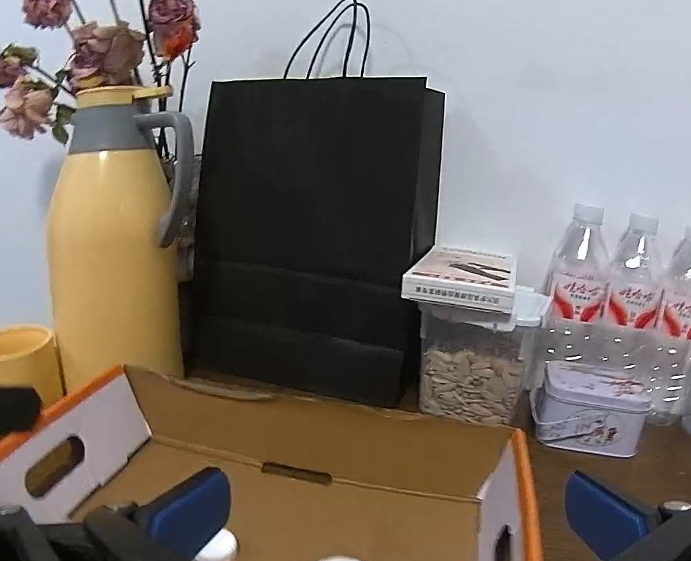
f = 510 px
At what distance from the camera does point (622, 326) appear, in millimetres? approximately 474mm
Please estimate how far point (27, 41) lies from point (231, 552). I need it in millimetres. approximately 955mm
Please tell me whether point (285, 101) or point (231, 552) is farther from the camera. point (285, 101)
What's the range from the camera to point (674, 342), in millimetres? approximately 456mm
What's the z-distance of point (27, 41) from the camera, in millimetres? approximately 762mm
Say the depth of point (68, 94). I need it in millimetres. approximately 557mm
